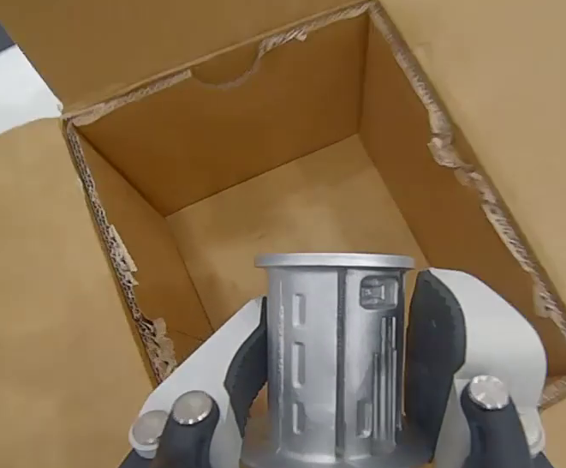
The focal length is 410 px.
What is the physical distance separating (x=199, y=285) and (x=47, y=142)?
0.578 ft

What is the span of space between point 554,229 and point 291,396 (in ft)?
0.680

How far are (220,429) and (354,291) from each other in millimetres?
40

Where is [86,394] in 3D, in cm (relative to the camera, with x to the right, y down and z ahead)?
(-10.4, 8.6, 23.2)

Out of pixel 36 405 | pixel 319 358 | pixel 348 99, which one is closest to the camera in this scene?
pixel 319 358

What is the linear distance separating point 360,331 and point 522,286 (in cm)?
19.5

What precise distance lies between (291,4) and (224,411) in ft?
0.898

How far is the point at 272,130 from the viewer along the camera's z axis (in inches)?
15.32

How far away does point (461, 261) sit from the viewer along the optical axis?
1.022ft

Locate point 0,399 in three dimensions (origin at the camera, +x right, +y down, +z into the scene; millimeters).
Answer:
(-150, 88, 235)

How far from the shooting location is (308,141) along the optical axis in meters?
0.424

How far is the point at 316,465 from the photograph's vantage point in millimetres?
87

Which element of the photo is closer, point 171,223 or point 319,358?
point 319,358

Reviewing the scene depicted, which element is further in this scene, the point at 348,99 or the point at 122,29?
the point at 348,99

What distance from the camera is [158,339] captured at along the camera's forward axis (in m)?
0.266

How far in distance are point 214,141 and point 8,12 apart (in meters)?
0.155

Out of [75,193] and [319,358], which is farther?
[75,193]

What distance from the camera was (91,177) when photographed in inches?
11.50

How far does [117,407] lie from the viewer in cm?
22.7

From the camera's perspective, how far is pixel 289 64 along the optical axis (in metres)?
0.327

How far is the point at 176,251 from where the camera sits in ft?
1.375

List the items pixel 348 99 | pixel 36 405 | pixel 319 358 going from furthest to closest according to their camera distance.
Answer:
pixel 348 99 → pixel 36 405 → pixel 319 358

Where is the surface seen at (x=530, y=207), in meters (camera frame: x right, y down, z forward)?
(0.147, -0.017, 0.231)
